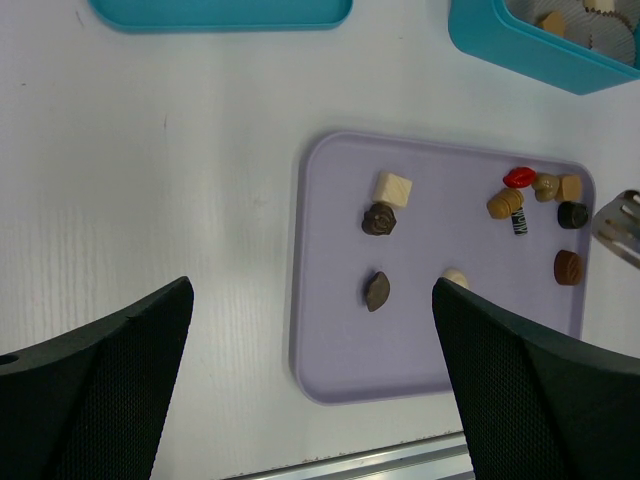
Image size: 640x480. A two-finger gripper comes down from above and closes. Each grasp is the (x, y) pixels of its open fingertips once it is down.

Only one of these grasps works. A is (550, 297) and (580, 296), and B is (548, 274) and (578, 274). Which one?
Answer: B

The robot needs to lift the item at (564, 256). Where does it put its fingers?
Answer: [[554, 247], [573, 287]]

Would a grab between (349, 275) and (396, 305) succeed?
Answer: Yes

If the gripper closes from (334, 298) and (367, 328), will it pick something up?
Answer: No

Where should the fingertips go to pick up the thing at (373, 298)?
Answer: [[356, 275], [390, 305]]

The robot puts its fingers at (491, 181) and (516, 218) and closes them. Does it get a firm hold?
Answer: Yes

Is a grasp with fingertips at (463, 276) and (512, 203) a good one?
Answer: No

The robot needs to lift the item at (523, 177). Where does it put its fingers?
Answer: [[489, 226], [526, 162]]

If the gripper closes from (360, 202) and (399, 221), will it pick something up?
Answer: Yes

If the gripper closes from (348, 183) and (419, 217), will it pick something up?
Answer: Yes

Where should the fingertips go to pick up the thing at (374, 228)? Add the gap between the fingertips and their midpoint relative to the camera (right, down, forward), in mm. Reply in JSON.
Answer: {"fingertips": [[358, 195], [405, 218]], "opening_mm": 48, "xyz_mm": [51, -29, 326]}

